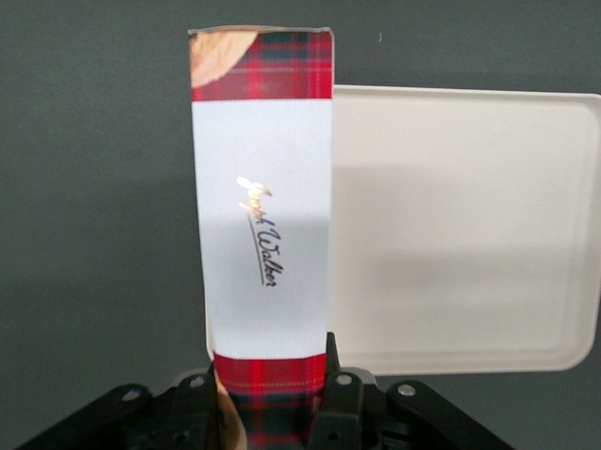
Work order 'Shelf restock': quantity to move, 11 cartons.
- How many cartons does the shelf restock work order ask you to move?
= The work order asks for 11 cartons to be moved.
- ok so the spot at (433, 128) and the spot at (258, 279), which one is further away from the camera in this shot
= spot at (433, 128)
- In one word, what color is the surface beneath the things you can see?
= Gray
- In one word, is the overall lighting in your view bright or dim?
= Dim
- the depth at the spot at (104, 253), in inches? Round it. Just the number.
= 13
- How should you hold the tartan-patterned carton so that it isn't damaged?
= Grip it firmly enough that it doesn't slip, but gently enough not to crush the cardboard.
